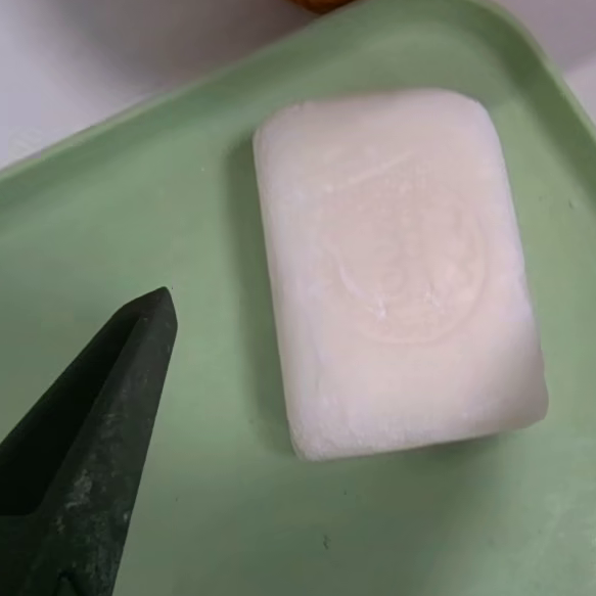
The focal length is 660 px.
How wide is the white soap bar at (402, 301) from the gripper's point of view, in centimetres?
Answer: 5.8 centimetres
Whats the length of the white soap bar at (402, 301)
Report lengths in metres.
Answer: 0.083 metres
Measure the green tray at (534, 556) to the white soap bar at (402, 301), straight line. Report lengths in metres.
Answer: 0.073 metres
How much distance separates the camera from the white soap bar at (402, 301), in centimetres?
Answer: 14.8 centimetres
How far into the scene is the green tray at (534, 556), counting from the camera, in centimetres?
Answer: 16.4 centimetres
